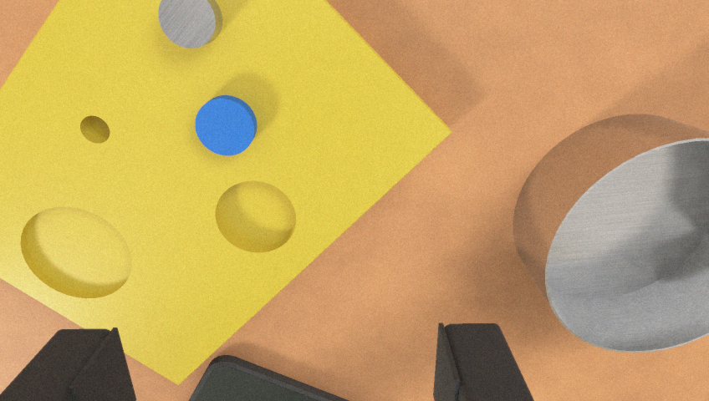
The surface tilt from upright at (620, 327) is 2°.
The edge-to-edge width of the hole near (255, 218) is 3.7 cm.
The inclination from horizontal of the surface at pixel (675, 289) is 88°.
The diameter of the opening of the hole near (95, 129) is 1.2 cm.
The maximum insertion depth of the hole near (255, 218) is 0.7 cm.
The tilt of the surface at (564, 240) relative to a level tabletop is 0°.
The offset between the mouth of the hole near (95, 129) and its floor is 0.9 cm.
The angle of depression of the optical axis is 66°.
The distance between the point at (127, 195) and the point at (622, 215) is 23.1 cm.
